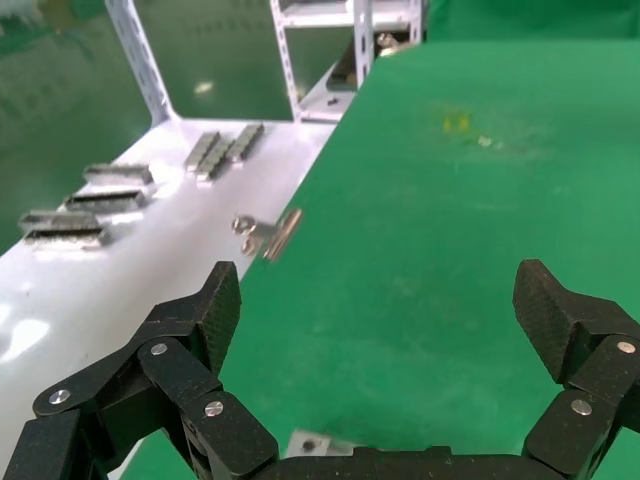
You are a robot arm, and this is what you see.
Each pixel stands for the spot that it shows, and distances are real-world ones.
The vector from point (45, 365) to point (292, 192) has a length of 399 millimetres.
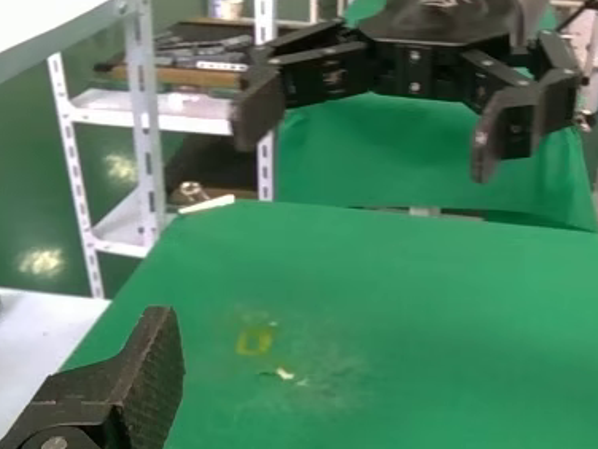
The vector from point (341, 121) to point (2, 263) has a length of 1457 millimetres.
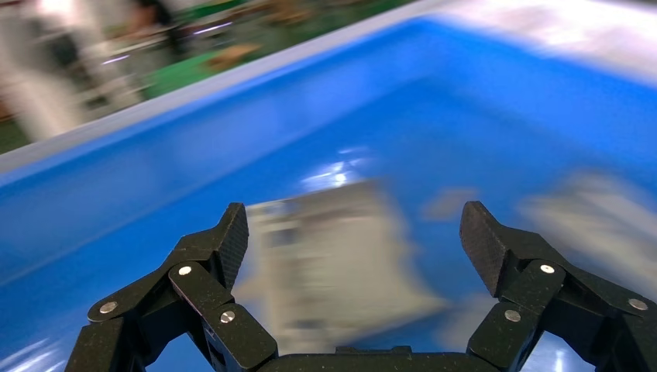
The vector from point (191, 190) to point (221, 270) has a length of 249 millimetres.
